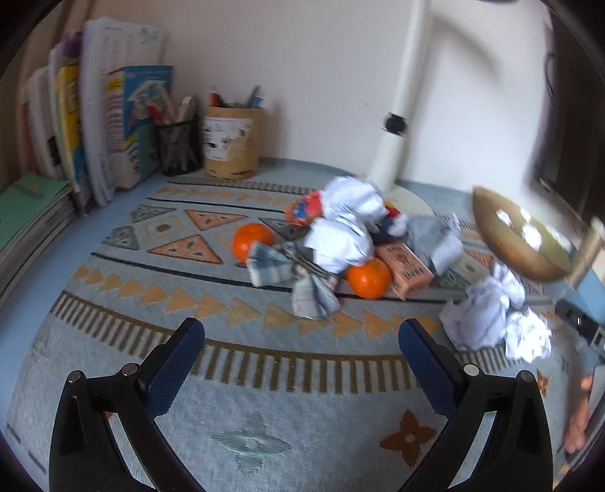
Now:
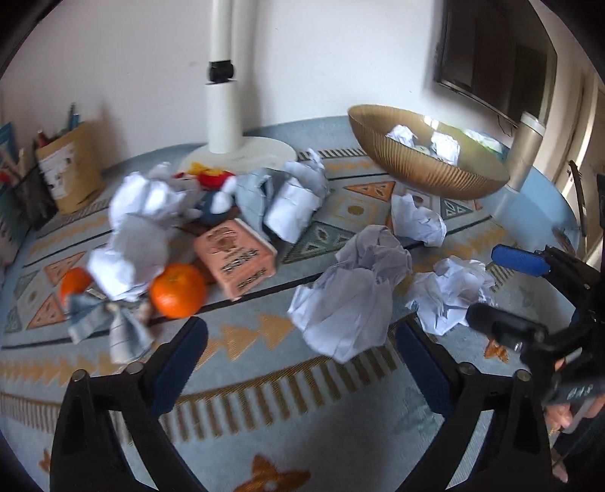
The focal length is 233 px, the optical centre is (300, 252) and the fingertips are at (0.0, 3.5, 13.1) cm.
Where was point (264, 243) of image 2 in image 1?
[425, 267]
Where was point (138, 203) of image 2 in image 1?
[356, 202]
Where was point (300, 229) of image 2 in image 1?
[446, 267]
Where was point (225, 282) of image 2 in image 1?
[405, 284]
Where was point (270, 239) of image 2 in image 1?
[428, 266]
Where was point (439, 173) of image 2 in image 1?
[527, 256]
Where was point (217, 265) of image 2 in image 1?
[398, 271]
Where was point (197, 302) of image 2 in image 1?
[382, 292]
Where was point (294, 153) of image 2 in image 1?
[431, 211]
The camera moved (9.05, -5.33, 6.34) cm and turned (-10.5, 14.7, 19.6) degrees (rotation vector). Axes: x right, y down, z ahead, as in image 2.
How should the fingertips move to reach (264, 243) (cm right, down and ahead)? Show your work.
In image 1: (425, 267)
Lens distortion: too large to triangulate
Depth ≈ 17.3 cm
Right of the camera = (x − centre x) × depth / focal length = (264 − 300) × 17.3 / 233 = -2.7 cm
Down from the camera = (y − centre y) × depth / focal length = (243 − 252) × 17.3 / 233 = -0.7 cm
Offset = (right, down, depth) − fingertips = (-2.7, -0.7, 17.3) − (0.0, 3.5, 13.1) = (-2.7, -4.2, 4.2) cm
Between the fingers? no
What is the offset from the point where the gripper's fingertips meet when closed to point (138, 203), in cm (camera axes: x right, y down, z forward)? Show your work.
In image 1: (356, 202)
Lens distortion: too large to triangulate
Depth ≈ 13.3 cm
Right of the camera ≈ -11.4 cm
Down from the camera ≈ -3.4 cm
Offset = (right, down, depth) − fingertips = (-11.4, -3.4, 13.3) − (0.0, 3.5, 13.1) = (-11.4, -6.9, 0.2) cm
Between the fingers? no
